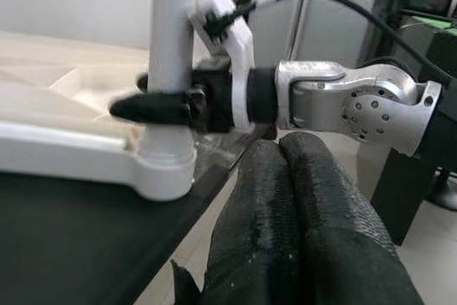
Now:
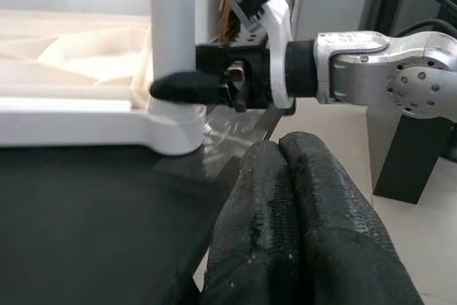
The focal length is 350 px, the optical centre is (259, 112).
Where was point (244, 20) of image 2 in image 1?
moved
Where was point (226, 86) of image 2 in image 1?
moved
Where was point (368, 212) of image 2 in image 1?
on the gripper
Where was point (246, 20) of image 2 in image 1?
moved
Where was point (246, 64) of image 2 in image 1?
moved
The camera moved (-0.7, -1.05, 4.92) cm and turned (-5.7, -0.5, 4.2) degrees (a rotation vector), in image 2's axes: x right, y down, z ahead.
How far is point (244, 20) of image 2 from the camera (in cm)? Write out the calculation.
In image 1: it moved, so can't triangulate
Estimated depth ≈ 26.7 cm
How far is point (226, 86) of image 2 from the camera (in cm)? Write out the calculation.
In image 1: it moved, so can't triangulate
Estimated depth ≈ 28.0 cm
